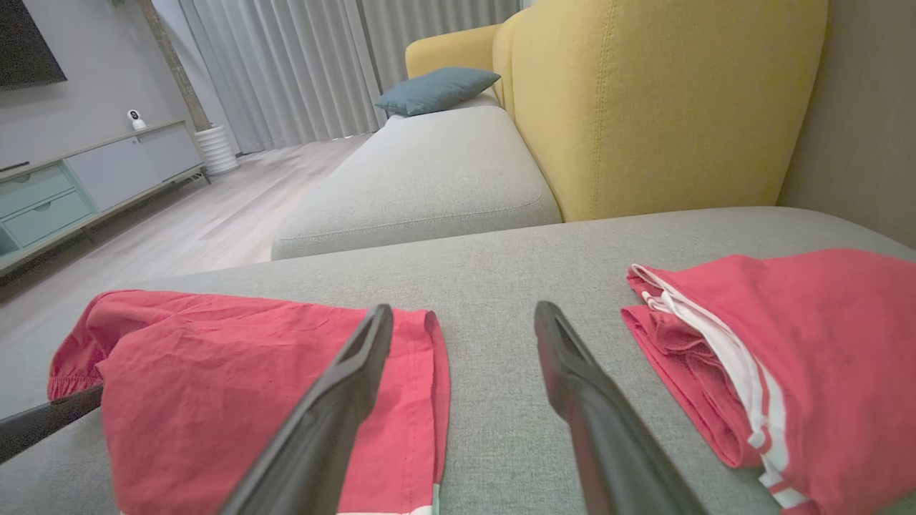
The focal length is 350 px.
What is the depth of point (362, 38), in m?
3.198
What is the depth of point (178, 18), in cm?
303.4
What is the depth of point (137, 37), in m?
2.610
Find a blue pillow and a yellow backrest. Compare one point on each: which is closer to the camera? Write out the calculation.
Blue pillow: pixel (427, 94), depth ≈ 155.9 cm
Yellow backrest: pixel (656, 86), depth ≈ 44.2 cm
Comparison: 44.2 < 155.9
Closer: yellow backrest
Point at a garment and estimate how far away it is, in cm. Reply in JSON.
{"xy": [777, 337], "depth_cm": 19.6}
